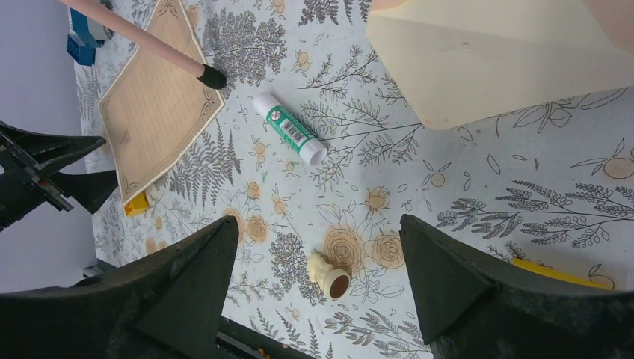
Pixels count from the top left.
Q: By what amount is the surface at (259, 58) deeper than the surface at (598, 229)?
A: My estimate is 5.5 inches.
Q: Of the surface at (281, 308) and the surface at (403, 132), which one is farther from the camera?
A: The surface at (281, 308) is further away.
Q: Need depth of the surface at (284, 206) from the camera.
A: 11.9 inches or so.
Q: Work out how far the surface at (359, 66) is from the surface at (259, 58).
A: 4.4 inches or so.
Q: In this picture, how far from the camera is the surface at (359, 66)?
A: Its depth is about 9.4 inches.
